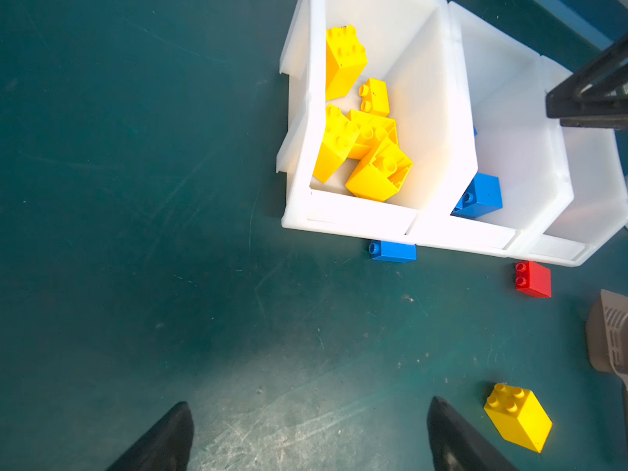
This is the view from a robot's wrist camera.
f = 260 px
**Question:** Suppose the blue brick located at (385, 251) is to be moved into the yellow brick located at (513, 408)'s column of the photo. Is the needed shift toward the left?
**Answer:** no

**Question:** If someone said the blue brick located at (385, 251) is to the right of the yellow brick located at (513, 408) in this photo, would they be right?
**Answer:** no

